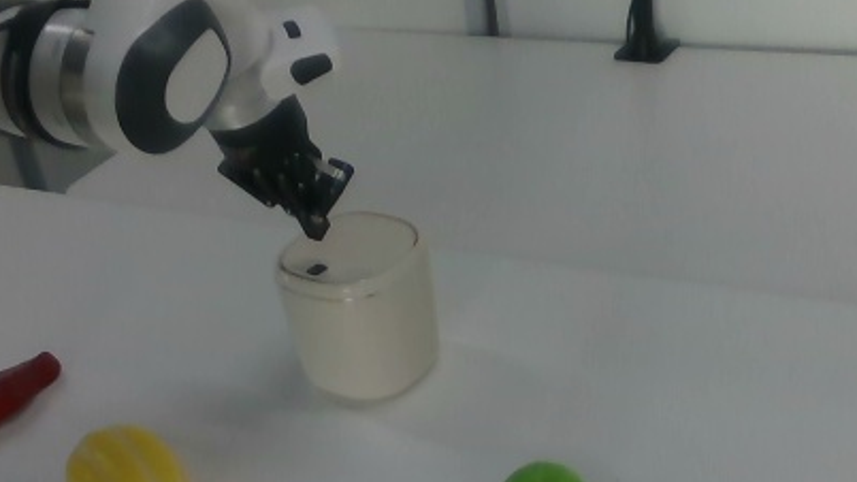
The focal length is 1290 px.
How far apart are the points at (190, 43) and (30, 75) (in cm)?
11.1
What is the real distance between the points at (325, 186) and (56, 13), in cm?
26.5
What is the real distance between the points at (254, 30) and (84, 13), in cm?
12.7
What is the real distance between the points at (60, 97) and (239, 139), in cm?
17.3
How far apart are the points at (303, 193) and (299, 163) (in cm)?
4.9
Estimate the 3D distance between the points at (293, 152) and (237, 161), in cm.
4.5
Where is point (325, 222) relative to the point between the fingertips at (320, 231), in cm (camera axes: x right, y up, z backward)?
0.6, 0.6, 2.0
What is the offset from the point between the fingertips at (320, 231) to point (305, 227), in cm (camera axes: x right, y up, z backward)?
-1.1, 0.3, 1.9
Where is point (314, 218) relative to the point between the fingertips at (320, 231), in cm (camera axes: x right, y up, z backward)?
-0.2, 0.9, 3.1
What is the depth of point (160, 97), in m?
0.858
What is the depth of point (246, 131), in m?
1.006
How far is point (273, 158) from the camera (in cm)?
103.3
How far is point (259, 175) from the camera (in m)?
1.081
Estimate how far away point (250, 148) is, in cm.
102.0
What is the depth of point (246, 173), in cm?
111.7
